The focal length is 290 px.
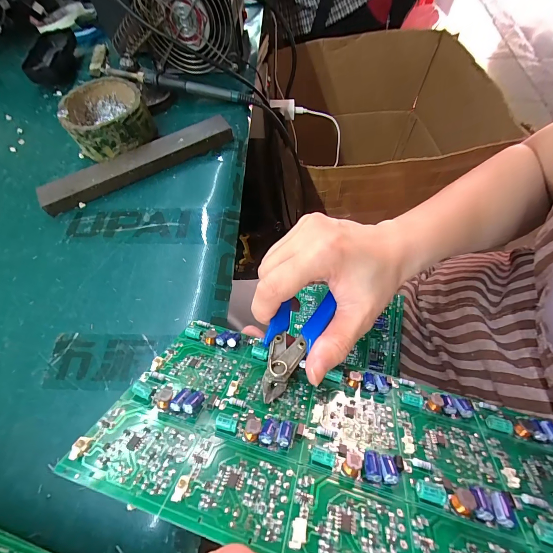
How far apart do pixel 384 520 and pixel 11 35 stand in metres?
0.737

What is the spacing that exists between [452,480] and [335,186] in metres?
0.568

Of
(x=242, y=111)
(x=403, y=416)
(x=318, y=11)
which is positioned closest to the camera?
(x=403, y=416)

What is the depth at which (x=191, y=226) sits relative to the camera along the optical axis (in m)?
0.285

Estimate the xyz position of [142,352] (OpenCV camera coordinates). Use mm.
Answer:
(-106, 60, 228)

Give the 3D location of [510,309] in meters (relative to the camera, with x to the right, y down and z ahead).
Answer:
(0.204, 0.029, 0.252)

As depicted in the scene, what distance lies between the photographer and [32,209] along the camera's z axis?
300 millimetres

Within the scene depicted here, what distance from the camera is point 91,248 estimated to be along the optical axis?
27.7 centimetres

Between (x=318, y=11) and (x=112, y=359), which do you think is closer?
(x=112, y=359)

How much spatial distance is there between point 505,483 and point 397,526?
0.061 meters

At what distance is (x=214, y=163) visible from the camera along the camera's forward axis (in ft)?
1.067

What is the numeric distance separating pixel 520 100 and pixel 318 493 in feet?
6.133

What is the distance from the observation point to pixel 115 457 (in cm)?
11.7

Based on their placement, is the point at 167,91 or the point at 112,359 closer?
the point at 112,359

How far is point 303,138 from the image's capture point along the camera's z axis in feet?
1.953

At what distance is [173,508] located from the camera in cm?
10.5

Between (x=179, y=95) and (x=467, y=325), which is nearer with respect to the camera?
(x=467, y=325)

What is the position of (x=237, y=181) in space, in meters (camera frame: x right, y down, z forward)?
(-0.042, -0.104, 0.316)

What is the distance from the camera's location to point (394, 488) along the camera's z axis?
0.122 m

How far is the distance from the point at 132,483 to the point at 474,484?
5.65 inches

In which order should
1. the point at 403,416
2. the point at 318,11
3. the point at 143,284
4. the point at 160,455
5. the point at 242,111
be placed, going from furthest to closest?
the point at 318,11, the point at 242,111, the point at 143,284, the point at 403,416, the point at 160,455

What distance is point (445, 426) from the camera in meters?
0.154

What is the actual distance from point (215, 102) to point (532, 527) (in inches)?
17.73
